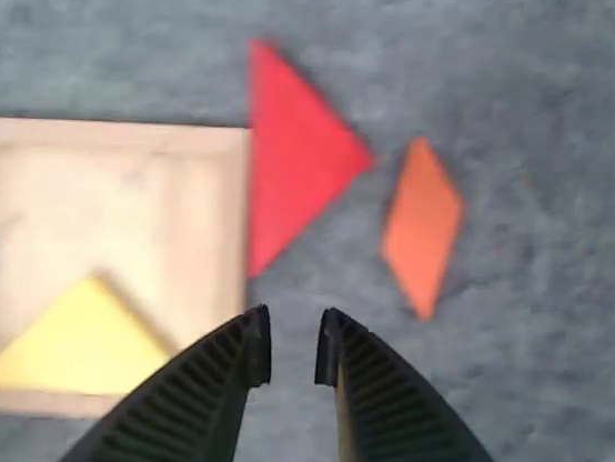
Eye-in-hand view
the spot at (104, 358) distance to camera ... 219 mm.
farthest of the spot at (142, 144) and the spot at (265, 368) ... The spot at (142, 144).
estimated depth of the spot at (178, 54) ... 213 mm.
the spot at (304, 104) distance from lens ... 212 mm.
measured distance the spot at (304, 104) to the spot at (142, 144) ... 71 mm.
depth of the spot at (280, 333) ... 220 mm.
